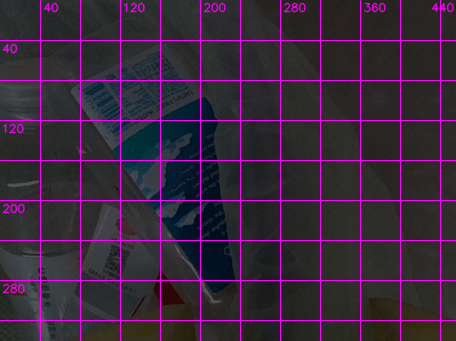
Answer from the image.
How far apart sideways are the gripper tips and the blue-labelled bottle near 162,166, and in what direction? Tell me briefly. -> Maybe 0.039 metres left.
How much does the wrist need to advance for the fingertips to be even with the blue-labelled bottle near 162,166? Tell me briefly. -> 0.073 metres more.
